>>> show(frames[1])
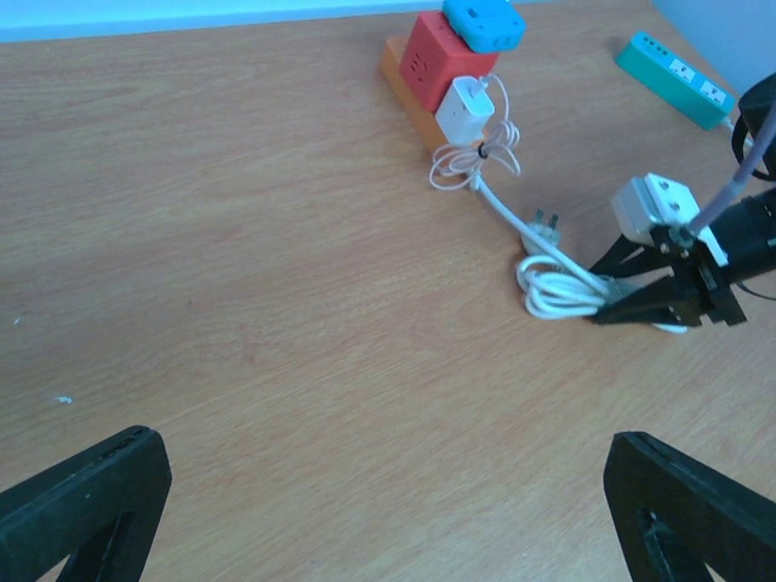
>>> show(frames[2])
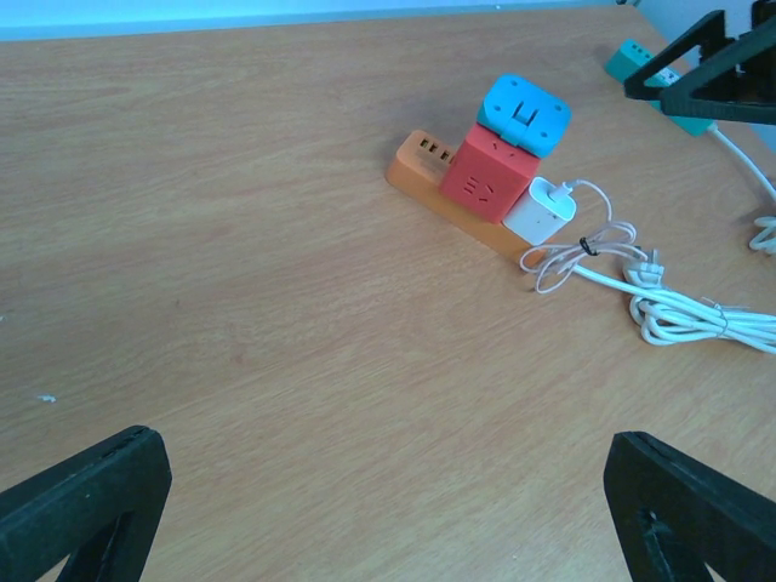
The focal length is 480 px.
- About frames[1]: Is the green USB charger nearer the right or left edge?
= right
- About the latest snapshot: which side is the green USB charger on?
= right
